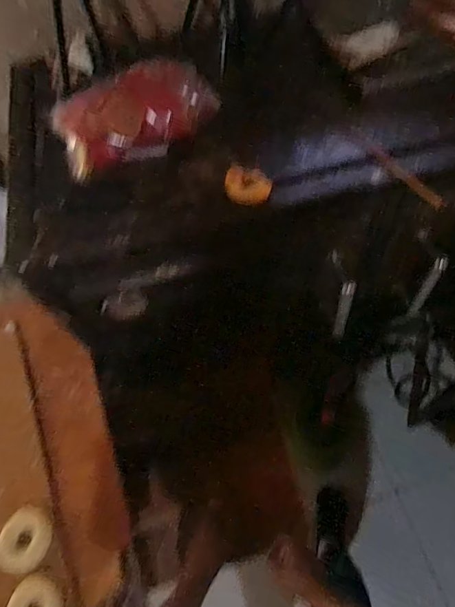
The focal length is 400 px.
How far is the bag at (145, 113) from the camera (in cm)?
69.0
